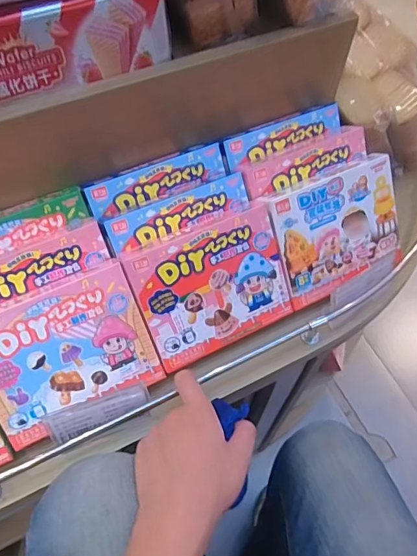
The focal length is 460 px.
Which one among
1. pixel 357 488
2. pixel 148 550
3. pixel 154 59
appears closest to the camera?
pixel 148 550

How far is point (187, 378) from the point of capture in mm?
419

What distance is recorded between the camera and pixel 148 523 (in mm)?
326

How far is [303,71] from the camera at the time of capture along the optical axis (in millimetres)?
535

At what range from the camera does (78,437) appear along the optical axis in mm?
441

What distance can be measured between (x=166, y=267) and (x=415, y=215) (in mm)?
372

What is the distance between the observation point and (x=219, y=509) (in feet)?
1.103

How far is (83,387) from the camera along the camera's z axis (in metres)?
0.432

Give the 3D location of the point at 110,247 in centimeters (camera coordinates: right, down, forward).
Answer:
(-9.6, -3.0, 45.3)

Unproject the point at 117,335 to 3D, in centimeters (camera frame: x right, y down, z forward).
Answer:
(-8.5, 5.4, 43.3)

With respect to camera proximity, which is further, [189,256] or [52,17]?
[189,256]

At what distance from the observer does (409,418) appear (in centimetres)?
107.0

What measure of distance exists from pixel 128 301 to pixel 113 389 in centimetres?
8.7

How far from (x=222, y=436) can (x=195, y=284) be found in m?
0.144

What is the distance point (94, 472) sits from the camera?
0.380 meters

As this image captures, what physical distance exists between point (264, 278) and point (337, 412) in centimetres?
72.8

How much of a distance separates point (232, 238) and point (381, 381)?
838 mm

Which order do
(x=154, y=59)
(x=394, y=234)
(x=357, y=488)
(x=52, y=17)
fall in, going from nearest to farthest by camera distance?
(x=52, y=17), (x=154, y=59), (x=357, y=488), (x=394, y=234)

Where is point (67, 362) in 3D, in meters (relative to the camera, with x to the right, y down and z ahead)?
(-0.129, 0.077, 0.422)

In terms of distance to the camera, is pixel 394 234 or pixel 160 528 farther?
pixel 394 234

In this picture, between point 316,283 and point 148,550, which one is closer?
point 148,550

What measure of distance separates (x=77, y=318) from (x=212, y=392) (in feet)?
0.530

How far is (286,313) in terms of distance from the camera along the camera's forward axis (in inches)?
19.76
